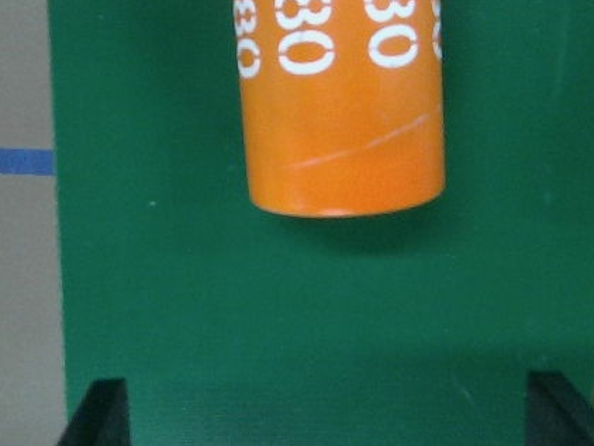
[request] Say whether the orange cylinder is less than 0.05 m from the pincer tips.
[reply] No
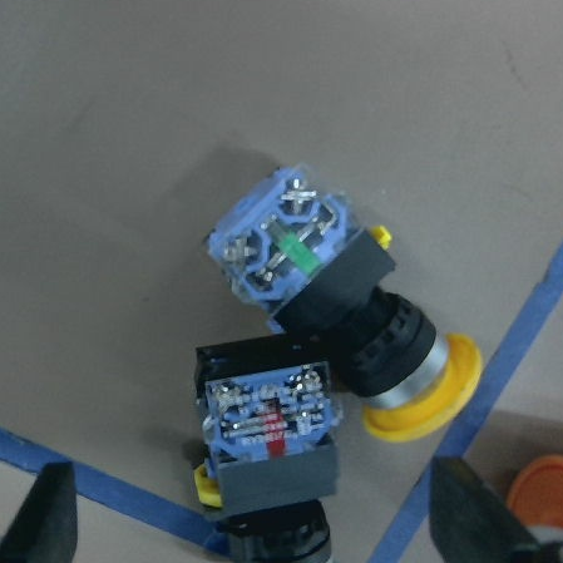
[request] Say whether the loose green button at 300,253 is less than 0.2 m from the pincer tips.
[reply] Yes
